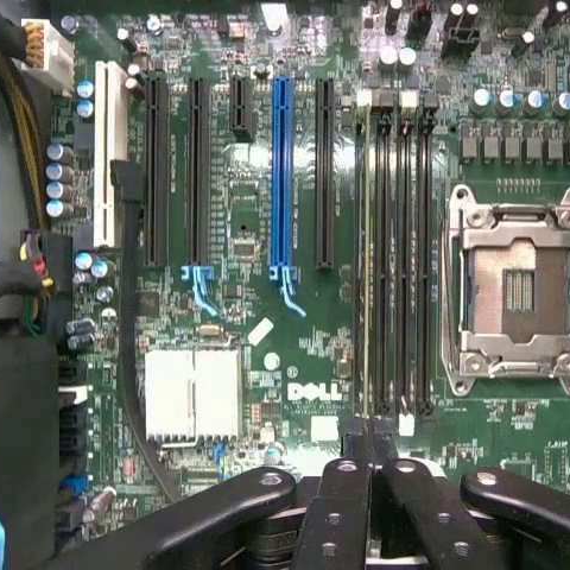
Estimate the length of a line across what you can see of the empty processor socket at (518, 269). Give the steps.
True size ≈ 8.4 cm
Opposite edges: (518, 204), (518, 378)
Apparent size = 378 - 204 = 174 px
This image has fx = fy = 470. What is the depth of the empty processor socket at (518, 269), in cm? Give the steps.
Distance from the camera = focal length × true size / apparent size = 470 × 8.4 / 174 = 22.7 cm
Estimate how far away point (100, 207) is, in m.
0.214
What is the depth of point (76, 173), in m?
0.228
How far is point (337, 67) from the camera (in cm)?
23.0
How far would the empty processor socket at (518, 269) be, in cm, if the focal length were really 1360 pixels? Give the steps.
Distance from the camera = focal length × true size / apparent size = 1360 × 8.4 / 174 = 65.7 cm
